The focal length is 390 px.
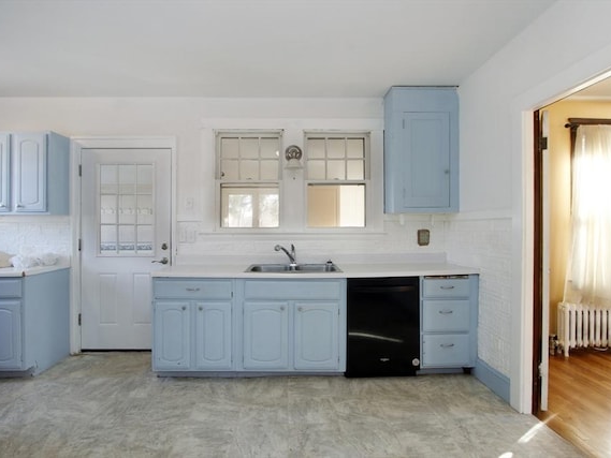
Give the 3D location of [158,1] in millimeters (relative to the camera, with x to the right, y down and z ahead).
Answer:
(-827, -1282, 2219)

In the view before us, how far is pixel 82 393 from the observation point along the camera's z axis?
296cm

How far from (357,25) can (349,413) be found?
2.52m

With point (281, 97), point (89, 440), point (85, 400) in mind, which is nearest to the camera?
point (89, 440)

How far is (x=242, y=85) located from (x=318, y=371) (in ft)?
8.36

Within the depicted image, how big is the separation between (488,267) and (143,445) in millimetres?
2656

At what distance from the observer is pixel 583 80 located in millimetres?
2038

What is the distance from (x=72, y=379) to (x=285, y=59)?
3.07 m

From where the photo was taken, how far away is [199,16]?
7.76 feet

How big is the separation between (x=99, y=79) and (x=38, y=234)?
1.64m

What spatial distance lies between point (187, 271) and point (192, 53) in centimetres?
167

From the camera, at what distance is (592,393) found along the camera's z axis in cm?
286

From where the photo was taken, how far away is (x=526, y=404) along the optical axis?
8.40 ft

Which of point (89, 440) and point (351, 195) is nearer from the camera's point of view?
point (89, 440)

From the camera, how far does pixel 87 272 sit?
3.86 metres

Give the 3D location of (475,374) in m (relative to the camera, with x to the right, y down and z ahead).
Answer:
(1.41, 1.21, 3.20)

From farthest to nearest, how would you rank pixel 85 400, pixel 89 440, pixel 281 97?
pixel 281 97
pixel 85 400
pixel 89 440

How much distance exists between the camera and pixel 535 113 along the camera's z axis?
256 centimetres

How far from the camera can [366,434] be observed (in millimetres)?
2334

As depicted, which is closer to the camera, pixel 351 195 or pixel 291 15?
pixel 291 15

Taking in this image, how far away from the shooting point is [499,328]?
2.86 m

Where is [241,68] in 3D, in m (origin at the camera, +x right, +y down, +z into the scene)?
(-0.51, -1.28, 3.12)

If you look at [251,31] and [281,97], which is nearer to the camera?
[251,31]
